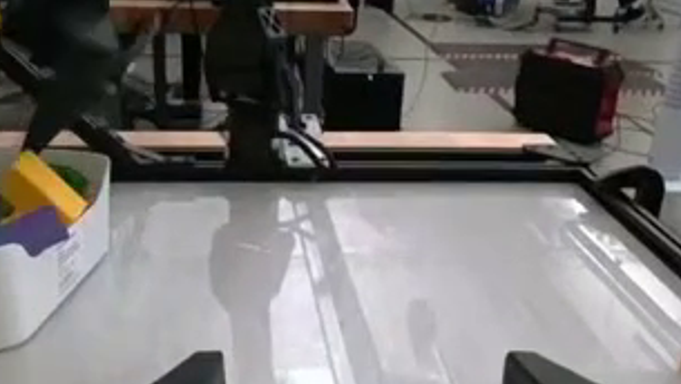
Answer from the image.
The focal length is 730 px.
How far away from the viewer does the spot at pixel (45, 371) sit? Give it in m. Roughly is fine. around 0.46 meters
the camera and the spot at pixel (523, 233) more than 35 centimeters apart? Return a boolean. true
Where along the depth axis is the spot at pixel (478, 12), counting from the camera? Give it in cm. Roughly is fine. around 537 centimeters
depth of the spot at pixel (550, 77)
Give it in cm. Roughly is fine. around 355 centimeters
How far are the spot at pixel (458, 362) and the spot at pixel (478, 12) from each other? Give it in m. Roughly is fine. around 5.13 meters
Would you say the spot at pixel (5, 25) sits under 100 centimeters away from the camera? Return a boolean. true
